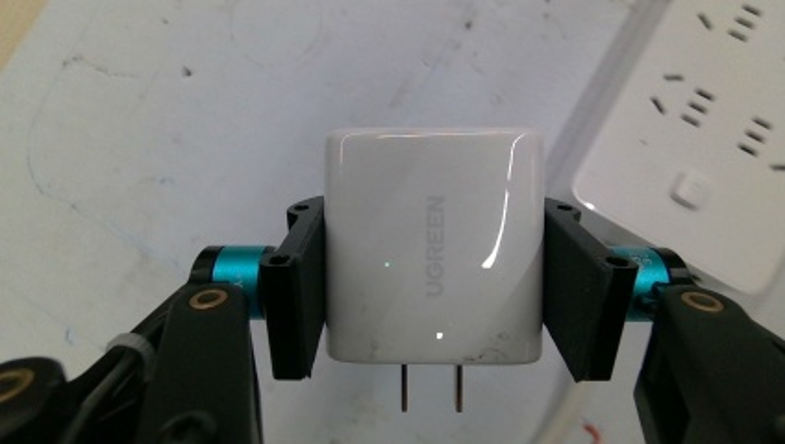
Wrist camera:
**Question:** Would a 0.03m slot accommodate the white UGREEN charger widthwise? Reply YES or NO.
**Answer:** NO

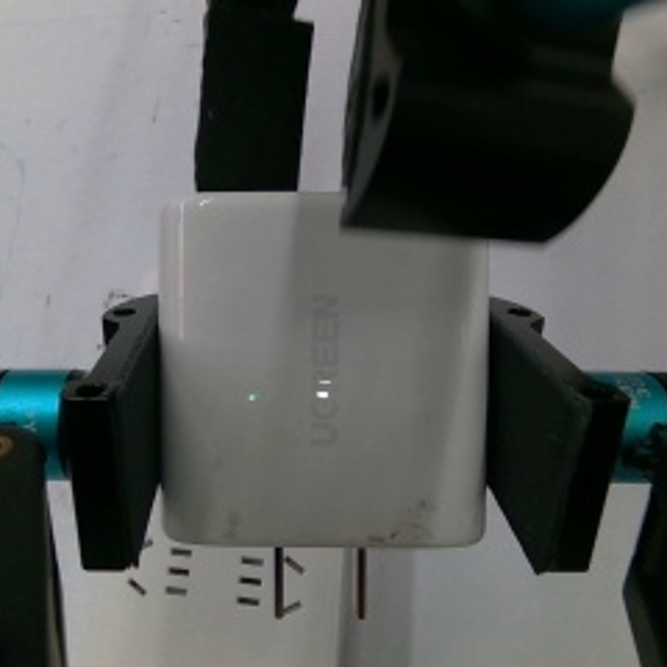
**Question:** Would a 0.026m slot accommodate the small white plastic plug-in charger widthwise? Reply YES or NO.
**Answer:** NO

